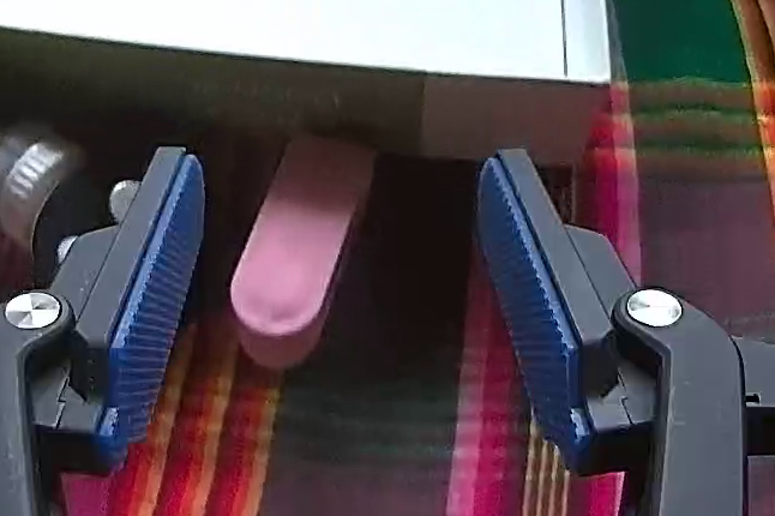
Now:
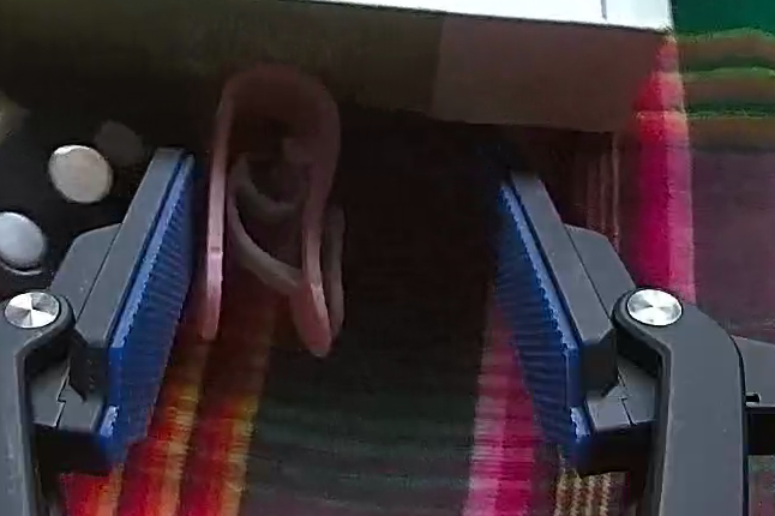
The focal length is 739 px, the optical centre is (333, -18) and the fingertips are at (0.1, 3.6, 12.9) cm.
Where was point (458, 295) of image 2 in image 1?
[442, 299]
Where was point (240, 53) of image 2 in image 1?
[260, 105]
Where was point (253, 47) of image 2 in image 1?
[272, 100]
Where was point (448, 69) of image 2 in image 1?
[430, 117]
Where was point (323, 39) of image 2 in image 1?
[326, 94]
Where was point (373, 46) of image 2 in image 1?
[367, 99]
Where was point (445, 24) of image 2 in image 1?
[428, 81]
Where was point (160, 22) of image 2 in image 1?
[196, 79]
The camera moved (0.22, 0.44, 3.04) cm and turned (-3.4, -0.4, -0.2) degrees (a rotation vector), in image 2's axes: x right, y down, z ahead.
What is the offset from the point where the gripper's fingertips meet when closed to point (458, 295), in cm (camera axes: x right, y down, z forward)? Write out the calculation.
In image 1: (442, 299)
Lens distortion: too large to triangulate
Depth by eye ≈ 12.1 cm
Right of the camera ≈ 2.2 cm
Down from the camera ≈ 5.5 cm
Offset = (right, down, depth) − fingertips = (2.2, 5.5, 12.1) − (0.1, 3.6, 12.9) = (2.1, 1.9, -0.8) cm
Is that point where the fingertips would close? maybe
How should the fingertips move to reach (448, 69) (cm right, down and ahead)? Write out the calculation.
In image 1: (430, 117)
Lens distortion: too large to triangulate
Depth by eye ≈ 12.4 cm
Right of the camera = (x − centre x) × depth ÷ focal length = (448 − 333) × 12.4 ÷ 739 = 1.9 cm
Down from the camera = (y − centre y) × depth ÷ focal length = (69 − (-18)) × 12.4 ÷ 739 = 1.5 cm
Offset = (right, down, depth) − fingertips = (1.9, 1.5, 12.4) − (0.1, 3.6, 12.9) = (1.8, -2.1, -0.5) cm
Is that point where the fingertips would close? no
